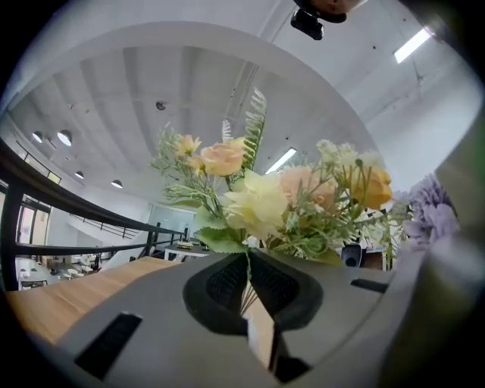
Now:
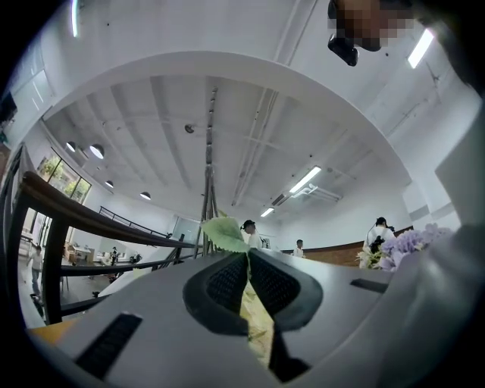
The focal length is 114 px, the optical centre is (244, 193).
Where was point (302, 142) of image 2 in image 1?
[279, 123]
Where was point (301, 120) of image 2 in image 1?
[279, 101]
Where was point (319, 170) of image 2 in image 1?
[294, 152]
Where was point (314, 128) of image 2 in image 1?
[292, 110]
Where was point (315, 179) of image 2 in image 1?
[290, 162]
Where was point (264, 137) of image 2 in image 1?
[240, 116]
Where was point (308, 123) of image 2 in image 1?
[286, 104]
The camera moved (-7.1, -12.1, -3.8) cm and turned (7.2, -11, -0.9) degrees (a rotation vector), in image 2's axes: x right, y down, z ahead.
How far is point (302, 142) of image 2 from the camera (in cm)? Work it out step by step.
Same point in image 1: (279, 123)
Lens distortion: too large to triangulate
Depth by eye ~ 248.3 cm
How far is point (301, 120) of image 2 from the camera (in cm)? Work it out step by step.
Same point in image 1: (279, 101)
Lens distortion: too large to triangulate
Depth by eye ~ 205.1 cm
